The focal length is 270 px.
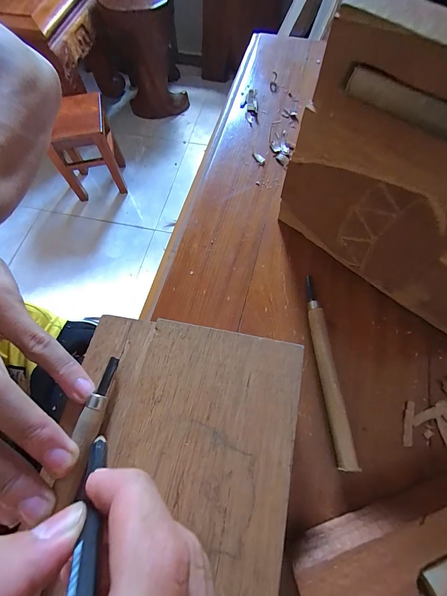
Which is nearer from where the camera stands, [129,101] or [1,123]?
[1,123]

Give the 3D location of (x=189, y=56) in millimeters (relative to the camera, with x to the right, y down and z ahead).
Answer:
(-182, -1308, 1478)

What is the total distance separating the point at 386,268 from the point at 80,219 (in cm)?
120.4

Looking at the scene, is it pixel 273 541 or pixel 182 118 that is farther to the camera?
pixel 182 118

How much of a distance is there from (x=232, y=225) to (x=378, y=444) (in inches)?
7.44

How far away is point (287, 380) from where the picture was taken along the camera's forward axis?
0.142 m

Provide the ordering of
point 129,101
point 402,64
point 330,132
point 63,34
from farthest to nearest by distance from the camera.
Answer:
point 129,101, point 63,34, point 330,132, point 402,64

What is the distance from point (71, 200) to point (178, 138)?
56.1cm

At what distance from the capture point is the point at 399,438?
0.169m

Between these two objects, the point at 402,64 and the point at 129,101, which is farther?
the point at 129,101

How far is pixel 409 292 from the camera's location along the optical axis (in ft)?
0.612

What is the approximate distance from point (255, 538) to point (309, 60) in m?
0.436

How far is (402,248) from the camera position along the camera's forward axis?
16.7 centimetres

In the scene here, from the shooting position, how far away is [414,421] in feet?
0.568

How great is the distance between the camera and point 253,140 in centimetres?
27.3

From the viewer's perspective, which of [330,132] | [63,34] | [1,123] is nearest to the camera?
[330,132]

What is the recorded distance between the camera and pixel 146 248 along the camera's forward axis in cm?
107.4

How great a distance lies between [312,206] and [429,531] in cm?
18.7

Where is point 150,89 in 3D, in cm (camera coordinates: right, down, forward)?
(-34.0, -96.8, 126.6)

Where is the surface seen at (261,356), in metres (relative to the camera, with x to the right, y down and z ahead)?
(0.021, 0.032, 0.148)

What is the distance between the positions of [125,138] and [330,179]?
1459 millimetres

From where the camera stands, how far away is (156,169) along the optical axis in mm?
1229

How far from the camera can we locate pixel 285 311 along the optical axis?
0.671ft
